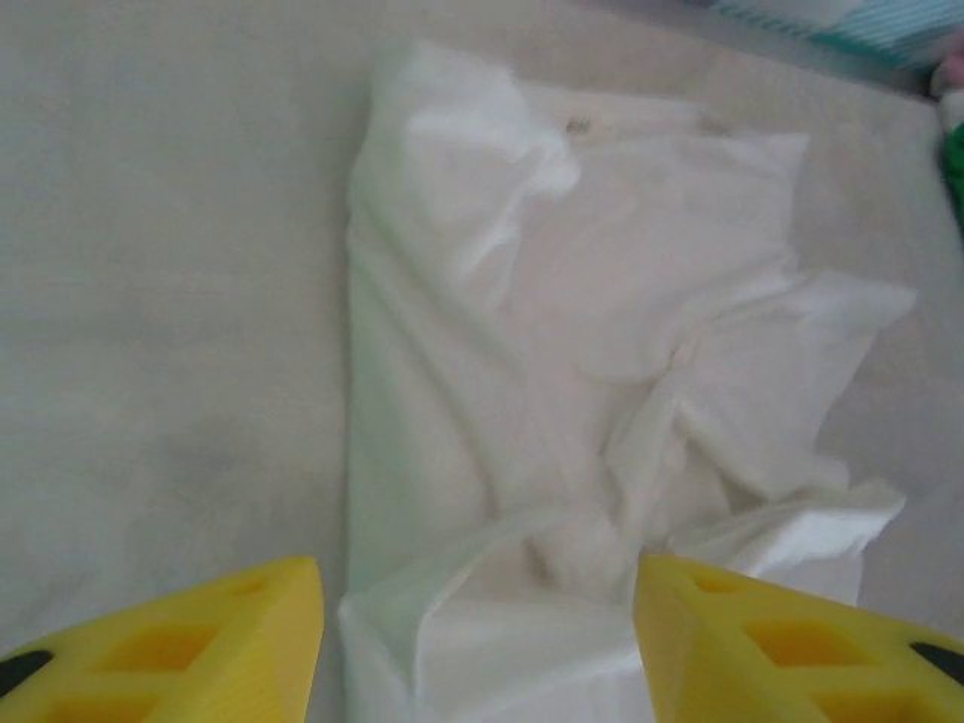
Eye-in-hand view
Prompt: How far is the white cloth @ x=600, y=362 from my fingertips? (Unit: centimeters)
Response: 17.4 cm

